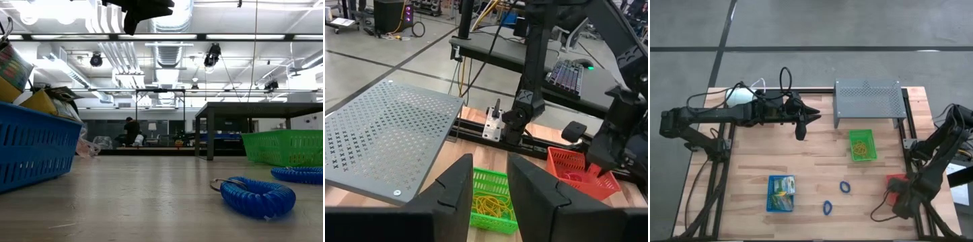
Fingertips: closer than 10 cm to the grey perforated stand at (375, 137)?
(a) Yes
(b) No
b
